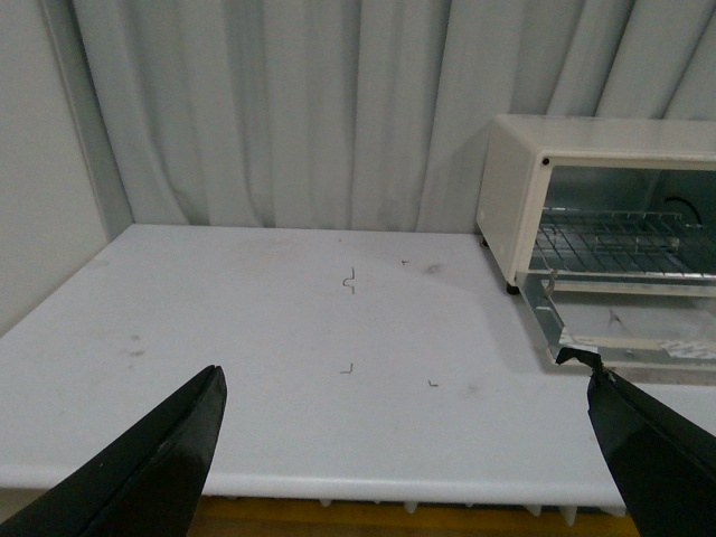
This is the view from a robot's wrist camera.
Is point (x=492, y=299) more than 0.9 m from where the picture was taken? nope
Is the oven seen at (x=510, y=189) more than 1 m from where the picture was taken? nope
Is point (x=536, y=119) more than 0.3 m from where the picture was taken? yep
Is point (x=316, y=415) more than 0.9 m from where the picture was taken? nope
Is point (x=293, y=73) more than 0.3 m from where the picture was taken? yep
